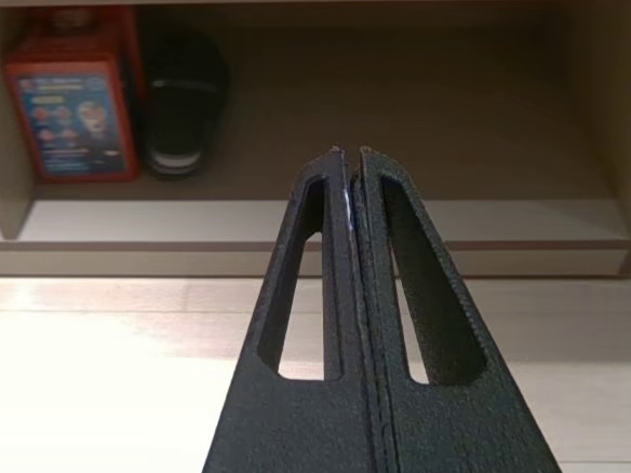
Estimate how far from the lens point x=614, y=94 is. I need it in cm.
93.9 centimeters.
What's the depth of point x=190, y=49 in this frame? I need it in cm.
104.5 centimeters.
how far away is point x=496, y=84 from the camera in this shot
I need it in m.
1.096 meters.
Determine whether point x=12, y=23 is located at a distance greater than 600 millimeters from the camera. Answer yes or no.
Yes.
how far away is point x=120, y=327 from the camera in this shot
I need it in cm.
90.1 centimeters.
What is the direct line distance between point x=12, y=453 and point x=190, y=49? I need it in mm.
603 millimeters.
